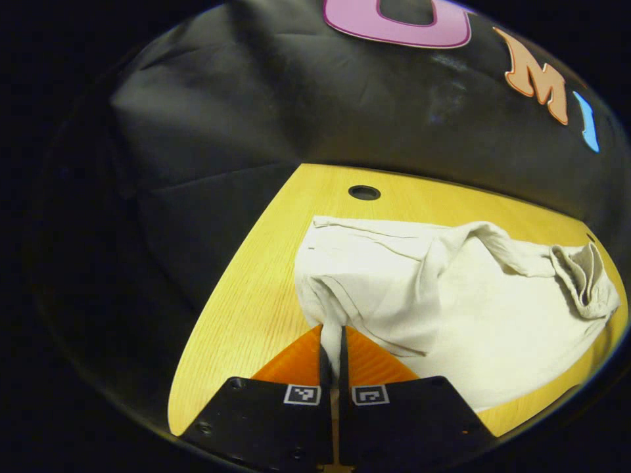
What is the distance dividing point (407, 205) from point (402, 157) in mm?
162

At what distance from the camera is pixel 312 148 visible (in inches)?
16.14

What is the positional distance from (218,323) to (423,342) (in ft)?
0.501

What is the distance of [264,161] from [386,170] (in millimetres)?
268

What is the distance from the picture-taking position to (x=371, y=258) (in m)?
0.195

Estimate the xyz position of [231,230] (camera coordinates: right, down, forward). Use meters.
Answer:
(-0.208, -0.018, 0.489)

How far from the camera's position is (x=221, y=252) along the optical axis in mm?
515

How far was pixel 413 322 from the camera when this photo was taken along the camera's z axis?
0.128 metres

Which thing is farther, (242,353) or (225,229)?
(225,229)

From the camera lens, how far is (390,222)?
0.244 metres

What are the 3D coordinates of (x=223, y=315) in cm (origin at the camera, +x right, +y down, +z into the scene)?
(-7.5, 7.0, 14.6)

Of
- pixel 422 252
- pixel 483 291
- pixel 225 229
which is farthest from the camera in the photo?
pixel 225 229

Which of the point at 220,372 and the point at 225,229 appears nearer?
the point at 220,372

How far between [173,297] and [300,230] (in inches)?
18.75

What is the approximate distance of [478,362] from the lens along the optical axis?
90mm

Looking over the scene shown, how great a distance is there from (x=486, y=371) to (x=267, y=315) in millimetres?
178

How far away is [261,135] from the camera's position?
0.378 metres

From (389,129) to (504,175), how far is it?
32.8cm

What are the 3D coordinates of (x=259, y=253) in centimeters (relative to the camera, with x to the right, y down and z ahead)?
(-5.7, 1.9, 21.1)

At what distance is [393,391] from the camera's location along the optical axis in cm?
5.6

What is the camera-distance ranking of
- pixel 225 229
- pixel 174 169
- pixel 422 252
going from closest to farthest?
pixel 422 252 < pixel 174 169 < pixel 225 229

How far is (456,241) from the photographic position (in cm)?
16.3
